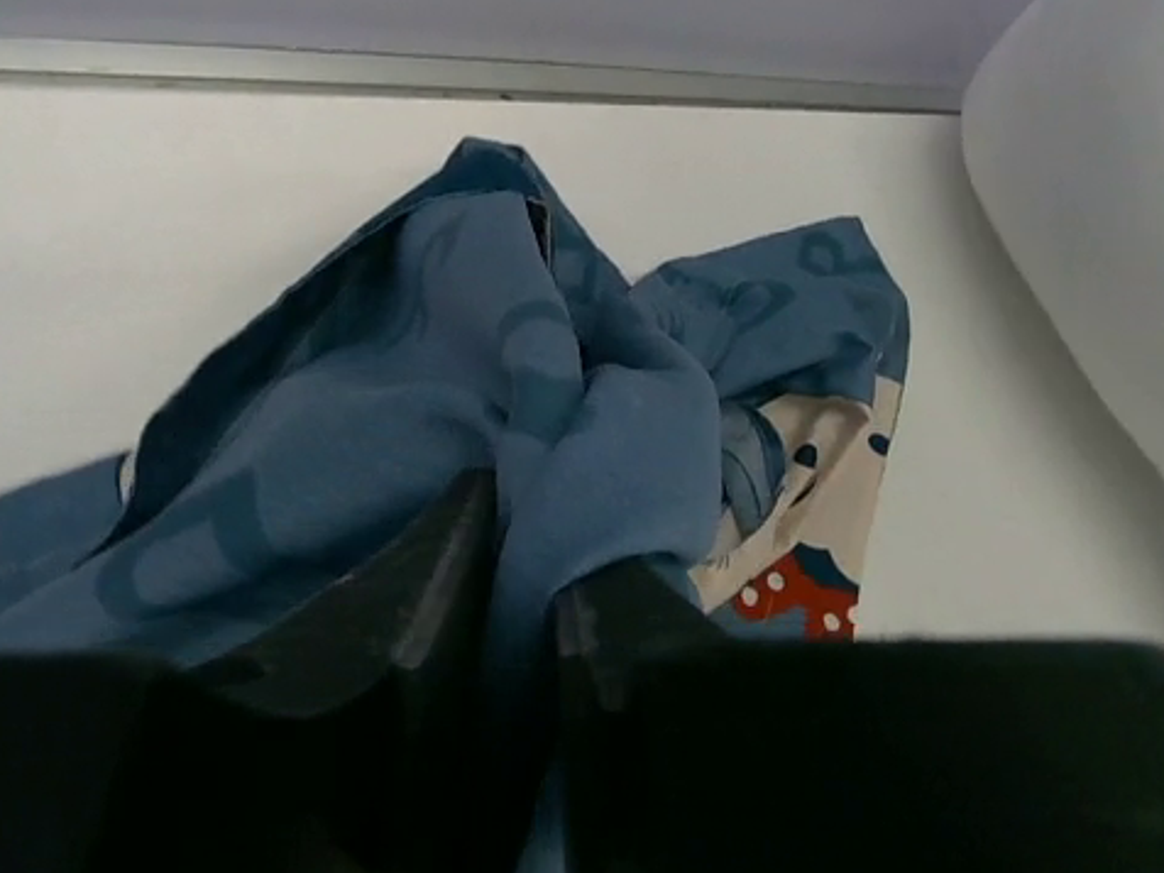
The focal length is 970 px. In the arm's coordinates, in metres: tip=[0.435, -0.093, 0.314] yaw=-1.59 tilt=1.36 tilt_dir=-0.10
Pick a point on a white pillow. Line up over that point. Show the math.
White pillow: at (1160, 118)
Going straight down, the gripper lands at: (313, 708)
Offset right in the image ≈ 0.342 m
Offset up in the image ≈ 0.261 m
Image right, in the arm's axes = (cos(yaw), sin(yaw)) = (cos(-1.59), sin(-1.59)) = (-0.019, -1.000)
Image up, in the arm's axes = (-sin(yaw), cos(yaw)) = (1.000, -0.019)
Move = offset right × image right + offset up × image up = 0.342 × (-0.019, -1.000) + 0.261 × (1.000, -0.019) = (0.255, -0.347) m
Target = tip + move = (0.435, -0.093) + (0.255, -0.347) = (0.690, -0.440) m
Length of the move = √(0.255² + (-0.347)²) = 0.431 m
Lined up already (within 0.02 m)? 0.431 ≥ 0.02, so no
